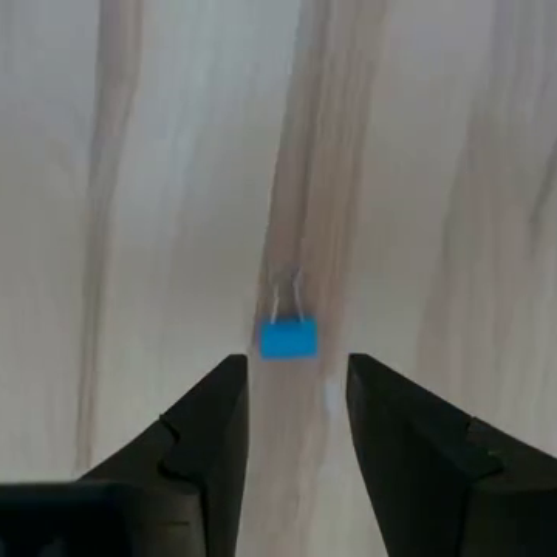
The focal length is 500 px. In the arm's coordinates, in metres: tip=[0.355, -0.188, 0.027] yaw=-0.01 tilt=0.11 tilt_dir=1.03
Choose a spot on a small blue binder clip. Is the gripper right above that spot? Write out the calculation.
Small blue binder clip: pixel (287, 338)
Where the gripper would land: (277, 324)
Offset right in the image ≈ 0.003 m
Offset up in the image ≈ -0.004 m
Image right, in the arm's axes = (cos(yaw), sin(yaw)) = (cos(-0.01), sin(-0.01)) = (1.000, -0.010)
Image up, in the arm's axes = (-sin(yaw), cos(yaw)) = (0.010, 1.000)
Move = offset right × image right + offset up × image up = 0.003 × (1.000, -0.010) + (-0.004) × (0.010, 1.000) = (0.003, -0.004) m
Target = tip + move = (0.355, -0.188) + (0.003, -0.004) = (0.358, -0.192) m
Length of the move = √(0.003² + (-0.004)²) = 0.005 m
Lined up (within 0.02 m)? 0.005 < 0.02, so yes
